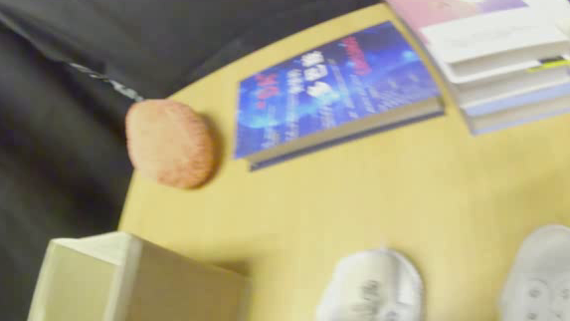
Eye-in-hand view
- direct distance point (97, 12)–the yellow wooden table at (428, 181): 27.8 inches
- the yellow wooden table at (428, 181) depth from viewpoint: 11.8 inches
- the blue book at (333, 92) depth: 15.3 inches
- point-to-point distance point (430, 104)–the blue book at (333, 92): 4.7 inches
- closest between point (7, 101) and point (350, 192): point (350, 192)
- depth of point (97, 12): 22.2 inches
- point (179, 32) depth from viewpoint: 25.5 inches
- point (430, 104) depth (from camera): 12.7 inches
